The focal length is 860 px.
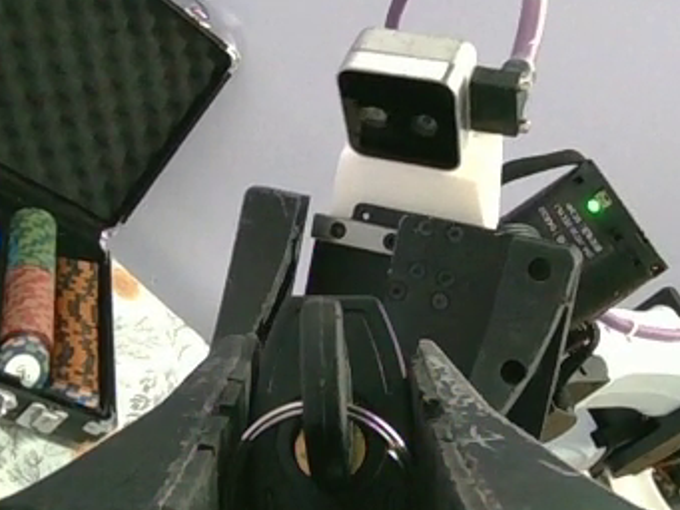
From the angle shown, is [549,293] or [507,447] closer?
[507,447]

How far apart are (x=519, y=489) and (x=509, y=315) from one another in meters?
0.179

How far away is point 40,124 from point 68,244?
10.5 centimetres

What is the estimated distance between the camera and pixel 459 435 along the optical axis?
9.8 centimetres

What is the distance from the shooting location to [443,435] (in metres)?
0.098

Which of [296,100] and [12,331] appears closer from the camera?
[12,331]

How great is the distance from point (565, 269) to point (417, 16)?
54.3 cm

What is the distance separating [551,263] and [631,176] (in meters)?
0.585

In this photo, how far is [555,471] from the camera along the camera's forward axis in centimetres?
8.7

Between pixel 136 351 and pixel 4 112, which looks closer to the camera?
pixel 4 112

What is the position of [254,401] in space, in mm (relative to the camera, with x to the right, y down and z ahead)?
(-12, 21, 122)

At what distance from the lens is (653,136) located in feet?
2.576

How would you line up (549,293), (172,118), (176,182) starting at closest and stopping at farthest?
(549,293) → (172,118) → (176,182)

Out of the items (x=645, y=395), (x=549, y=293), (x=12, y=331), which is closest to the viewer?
(x=549, y=293)

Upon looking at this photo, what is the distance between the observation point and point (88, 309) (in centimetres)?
70.8

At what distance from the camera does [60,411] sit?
617 millimetres

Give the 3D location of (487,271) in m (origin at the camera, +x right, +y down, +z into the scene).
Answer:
(0.046, 0.005, 0.268)

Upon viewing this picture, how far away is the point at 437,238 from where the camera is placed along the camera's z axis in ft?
0.917

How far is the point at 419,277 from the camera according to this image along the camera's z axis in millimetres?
278

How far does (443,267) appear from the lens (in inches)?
10.84

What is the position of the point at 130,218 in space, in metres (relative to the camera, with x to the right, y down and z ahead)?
(-0.212, -0.037, 0.871)

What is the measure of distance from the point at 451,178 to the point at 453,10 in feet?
1.627

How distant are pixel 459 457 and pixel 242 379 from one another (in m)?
0.039
